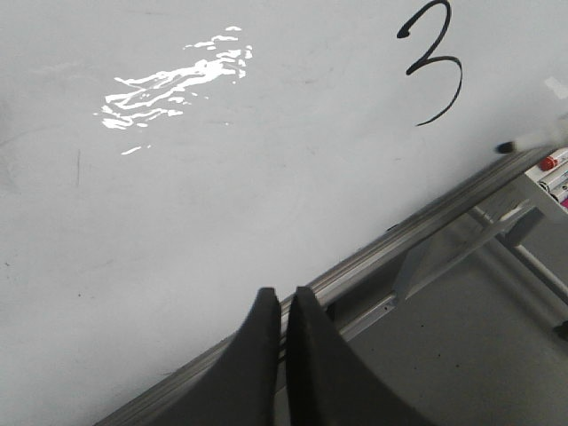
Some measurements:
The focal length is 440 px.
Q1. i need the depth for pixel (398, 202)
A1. About 289 mm

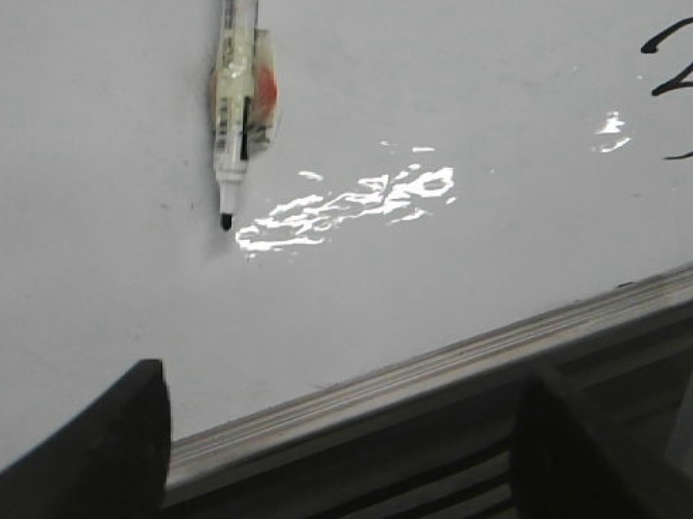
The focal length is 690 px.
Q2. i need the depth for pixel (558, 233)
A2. About 346 mm

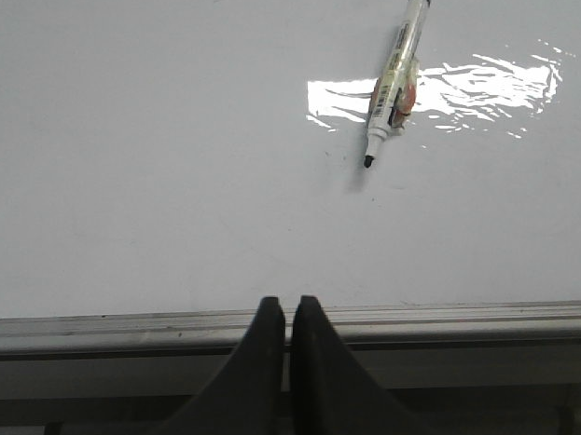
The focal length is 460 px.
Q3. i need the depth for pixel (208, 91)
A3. About 329 mm

